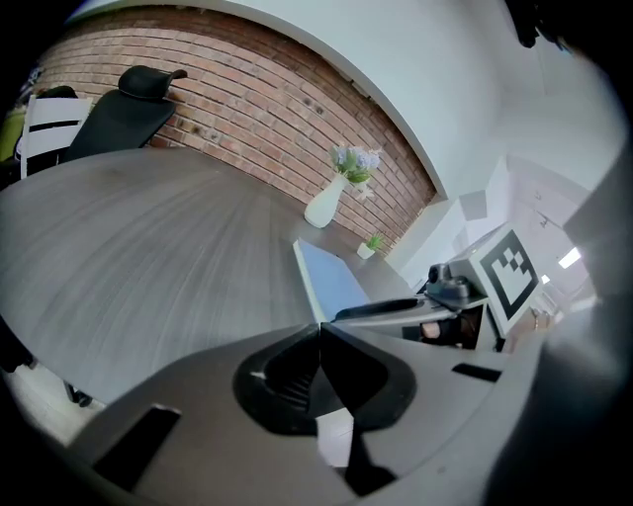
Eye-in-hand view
Is the gap between the camera and the point at (327, 301) smaller than 40 cm? Return a boolean.
Answer:
true
distance from camera to the point at (184, 312)? Round it.
Answer:
10 cm
Which is further into the scene, the point at (217, 272) or the point at (231, 325)?
Answer:
the point at (217, 272)
checking depth order, the point at (273, 246) or the point at (339, 191) nearer the camera?
Answer:
the point at (273, 246)
the depth at the point at (342, 128)? Round it.
Answer:
63 cm
The point at (273, 246) is how far from the point at (327, 301)? Round it.
Answer:
14 cm
Quick check: how far is the point at (184, 312) from the point at (231, 325)? Round it.
Answer:
4 cm
